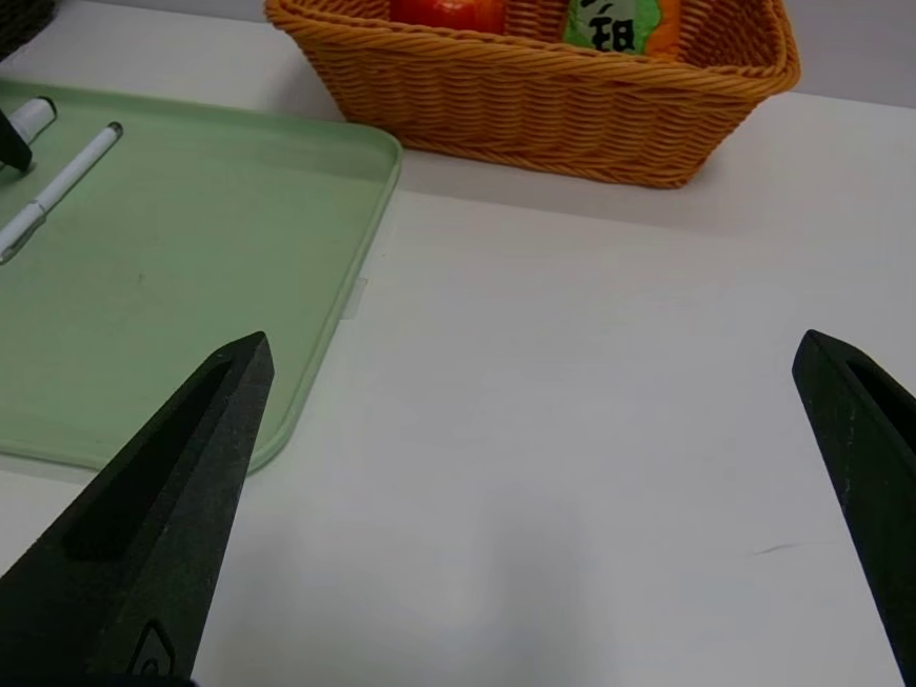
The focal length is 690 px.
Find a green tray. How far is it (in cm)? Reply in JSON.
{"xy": [197, 248], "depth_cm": 35.7}
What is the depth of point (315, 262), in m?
0.356
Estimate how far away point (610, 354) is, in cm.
33.0
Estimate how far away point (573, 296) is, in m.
0.357
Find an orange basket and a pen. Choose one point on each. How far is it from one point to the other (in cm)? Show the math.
Orange basket: at (511, 98), depth ≈ 38.5 cm
Pen: at (10, 238), depth ≈ 34.2 cm
Offset in the image plane ≈ 26.9 cm
Depth offset = 38.5 − 34.2 = 4.3 cm
Distance = √(offset in the image plane² + depth offset²) = √(26.9² + 4.3²) = 27.2 cm
